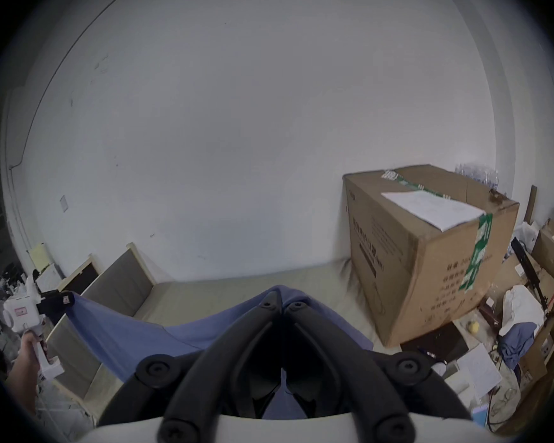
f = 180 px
the spot at pixel (254, 79) range from camera ... 671 mm.
the spot at pixel (409, 294)/the spot at pixel (235, 286) closer to camera ... The spot at pixel (409, 294).
3D dist the spot at pixel (148, 157) to the spot at pixel (148, 276) ... 926 mm.
